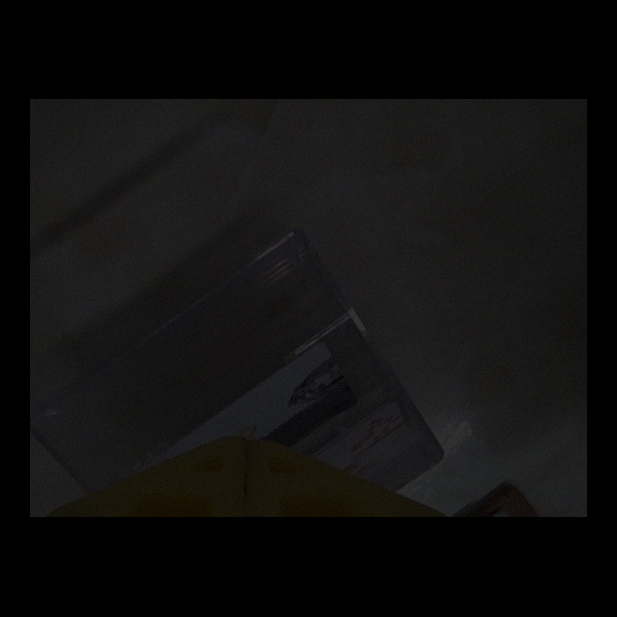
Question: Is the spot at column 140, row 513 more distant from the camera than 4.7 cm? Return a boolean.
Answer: True

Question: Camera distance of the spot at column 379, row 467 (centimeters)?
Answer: 23.0

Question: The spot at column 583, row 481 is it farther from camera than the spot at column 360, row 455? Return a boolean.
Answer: True

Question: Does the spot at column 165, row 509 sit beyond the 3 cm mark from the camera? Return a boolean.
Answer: True

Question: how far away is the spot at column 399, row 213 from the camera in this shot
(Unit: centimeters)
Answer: 22.7

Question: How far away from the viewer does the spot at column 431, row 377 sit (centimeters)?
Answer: 24.0

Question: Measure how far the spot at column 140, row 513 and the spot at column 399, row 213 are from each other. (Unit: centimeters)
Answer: 18.2

